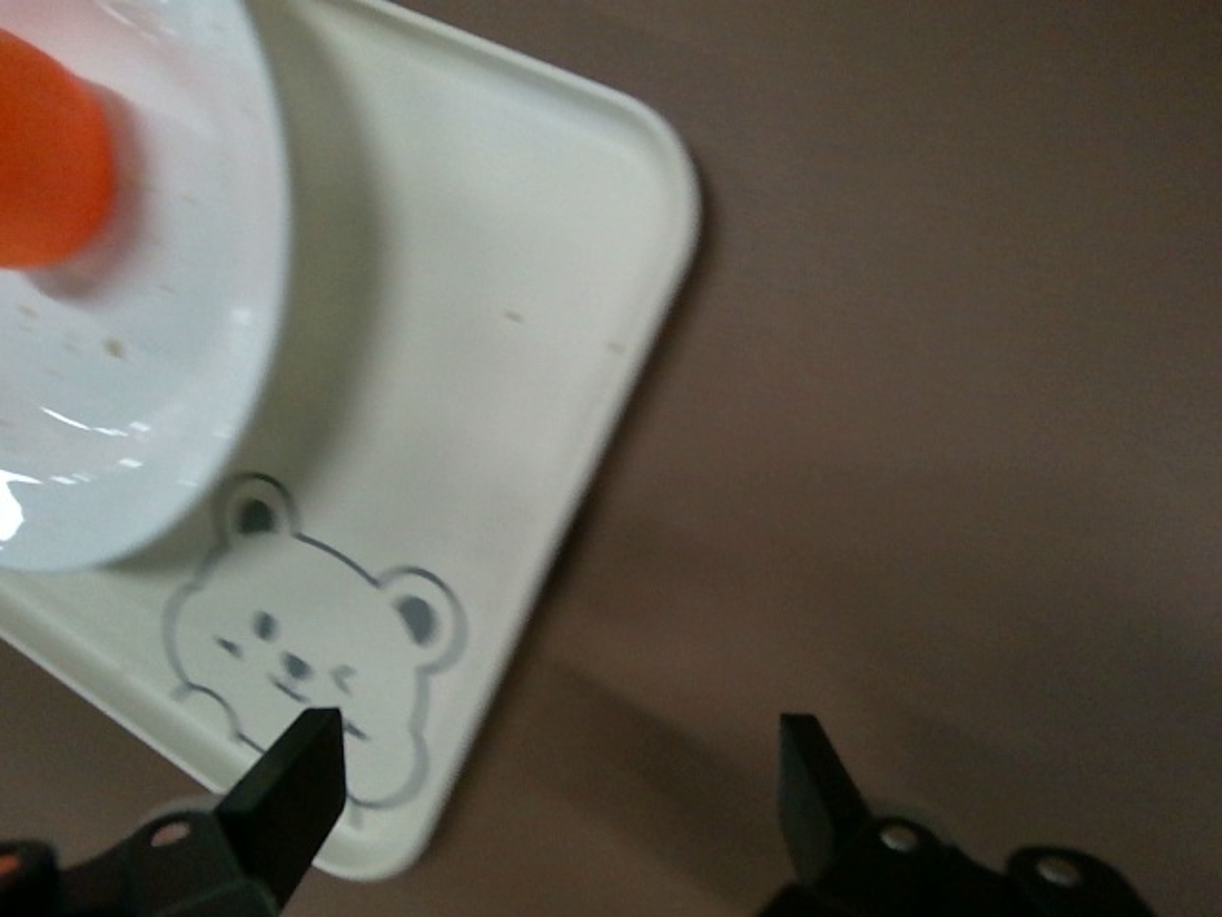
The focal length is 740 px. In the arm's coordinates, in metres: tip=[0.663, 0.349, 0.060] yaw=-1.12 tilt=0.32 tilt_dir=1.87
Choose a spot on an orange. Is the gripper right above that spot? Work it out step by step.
Orange: pixel (58, 157)
Spot straight below the gripper: (644, 642)
Error right in the image ≈ -0.185 m
Error up in the image ≈ 0.154 m
Image right, in the arm's axes = (cos(yaw), sin(yaw)) = (cos(-1.12), sin(-1.12)) = (0.436, -0.900)
Image up, in the arm's axes = (-sin(yaw), cos(yaw)) = (0.900, 0.436)
Move = error right · image right + error up · image up = -0.185 · (0.436, -0.900) + 0.154 · (0.900, 0.436) = (0.058, 0.234) m
New position = tip + move = (0.663, 0.349) + (0.058, 0.234) = (0.721, 0.583) m
Distance to move = √(0.058² + 0.234²) = 0.241 m
Lined up (within 0.02 m)? 0.241 ≥ 0.02, so no
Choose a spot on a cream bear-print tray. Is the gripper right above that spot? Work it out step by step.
Cream bear-print tray: pixel (499, 211)
Spot straight below the gripper: (644, 642)
Error right in the image ≈ -0.045 m
Error up in the image ≈ 0.133 m
Image right, in the arm's axes = (cos(yaw), sin(yaw)) = (cos(-1.12), sin(-1.12)) = (0.436, -0.900)
Image up, in the arm's axes = (-sin(yaw), cos(yaw)) = (0.900, 0.436)
Move = error right · image right + error up · image up = -0.045 · (0.436, -0.900) + 0.133 · (0.900, 0.436) = (0.100, 0.098) m
New position = tip + move = (0.663, 0.349) + (0.100, 0.098) = (0.763, 0.447) m
Distance to move = √(0.100² + 0.098²) = 0.140 m
Lined up (within 0.02 m)? 0.140 ≥ 0.02, so no
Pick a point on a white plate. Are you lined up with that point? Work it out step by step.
White plate: pixel (138, 344)
Spot straight below the gripper: (644, 642)
Error right in the image ≈ -0.186 m
Error up in the image ≈ 0.097 m
Image right, in the arm's axes = (cos(yaw), sin(yaw)) = (cos(-1.12), sin(-1.12)) = (0.436, -0.900)
Image up, in the arm's axes = (-sin(yaw), cos(yaw)) = (0.900, 0.436)
Move = error right · image right + error up · image up = -0.186 · (0.436, -0.900) + 0.097 · (0.900, 0.436) = (0.006, 0.210) m
New position = tip + move = (0.663, 0.349) + (0.006, 0.210) = (0.669, 0.559) m
Distance to move = √(0.006² + 0.210²) = 0.210 m
Lined up (within 0.02 m)? 0.210 ≥ 0.02, so no
